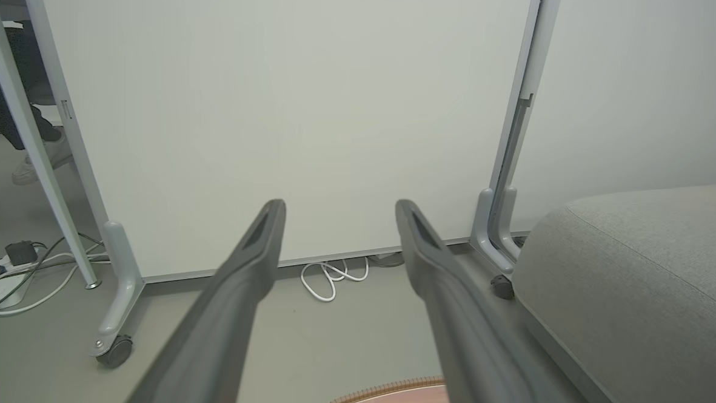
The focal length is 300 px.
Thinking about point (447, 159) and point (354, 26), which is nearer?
point (354, 26)

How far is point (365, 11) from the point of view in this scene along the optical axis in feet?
1.878

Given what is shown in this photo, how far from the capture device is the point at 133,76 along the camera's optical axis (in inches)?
20.95

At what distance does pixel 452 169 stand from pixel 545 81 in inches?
12.50

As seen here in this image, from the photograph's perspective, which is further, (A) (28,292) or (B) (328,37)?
(A) (28,292)

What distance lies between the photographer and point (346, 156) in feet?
2.321

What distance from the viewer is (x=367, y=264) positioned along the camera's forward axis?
911mm

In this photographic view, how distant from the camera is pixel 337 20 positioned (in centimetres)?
56.9

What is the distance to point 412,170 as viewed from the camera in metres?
0.768

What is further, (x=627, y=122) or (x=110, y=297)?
(x=627, y=122)

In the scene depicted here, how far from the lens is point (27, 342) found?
63.8cm

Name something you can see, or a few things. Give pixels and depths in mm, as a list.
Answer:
- seat (641, 281): 417 mm

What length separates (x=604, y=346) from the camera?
1.514 ft

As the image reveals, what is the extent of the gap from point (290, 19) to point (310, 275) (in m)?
0.655

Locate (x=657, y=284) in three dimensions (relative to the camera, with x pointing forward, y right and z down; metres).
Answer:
(0.400, 0.411, 0.115)

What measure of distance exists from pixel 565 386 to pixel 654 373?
228mm

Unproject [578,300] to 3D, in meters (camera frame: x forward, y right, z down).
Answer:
(0.505, 0.374, 0.167)

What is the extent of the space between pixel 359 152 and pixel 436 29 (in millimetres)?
316
